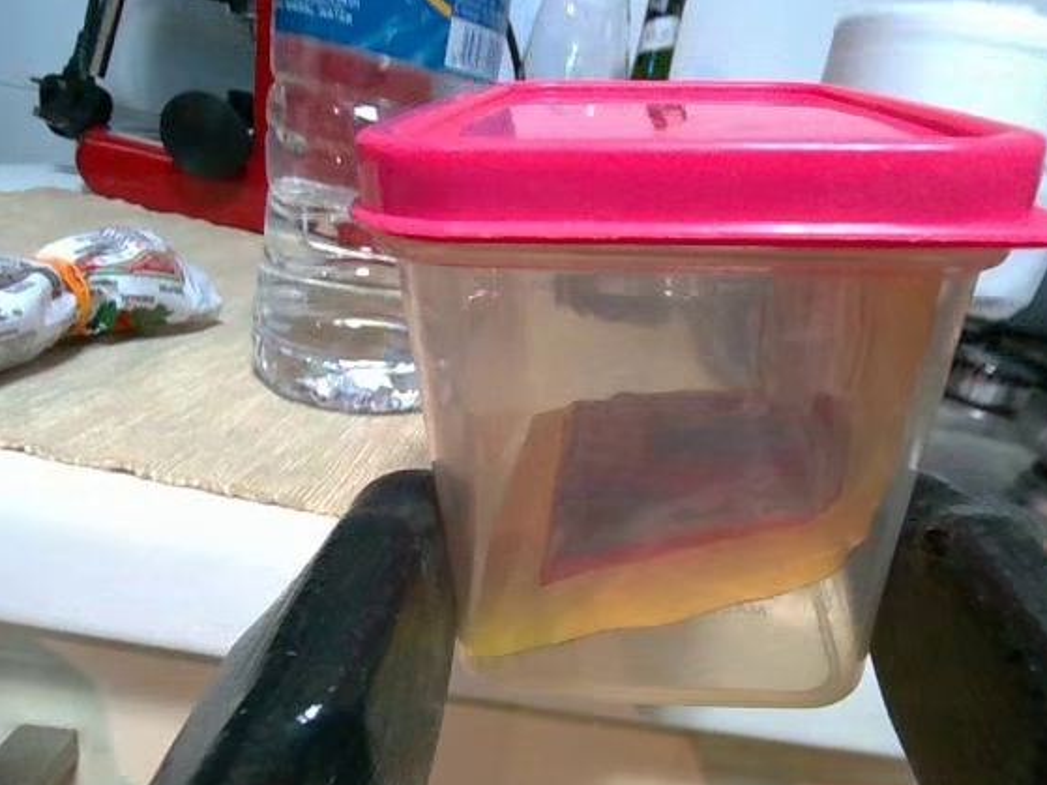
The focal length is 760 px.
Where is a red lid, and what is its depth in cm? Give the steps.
Pixel: (516, 163)
Opposite edges: (360, 160), (1042, 166)
Size in the image = sqrt((1042 - 360)^2 + (166 - 160)^2) = 682 px
Physical size ≈ 5.6 cm
Distance from the camera = focal length * physical size / size in the image = 760 * 5.6 / 682 = 6.2 cm
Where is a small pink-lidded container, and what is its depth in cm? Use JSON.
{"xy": [587, 253], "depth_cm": 6.6}
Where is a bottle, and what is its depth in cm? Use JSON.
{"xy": [358, 60], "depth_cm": 18.6}
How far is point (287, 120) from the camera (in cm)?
19.4
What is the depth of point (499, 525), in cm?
8.6
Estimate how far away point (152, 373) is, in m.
0.224
